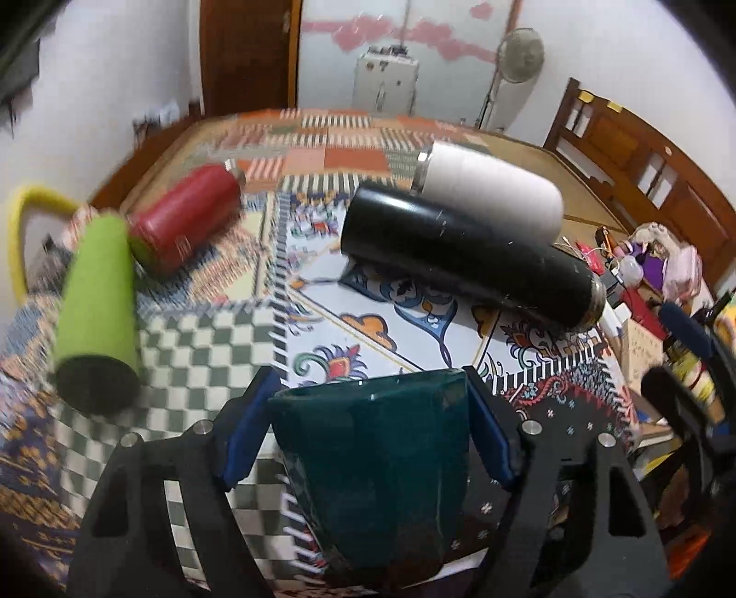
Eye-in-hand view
the surface at column 228, row 459 camera distance: 6.4 cm
distance camera to the surface at column 463, row 318: 20.3 cm
3D distance between the surface at column 590, row 255 and the surface at column 228, row 459: 88.8 cm
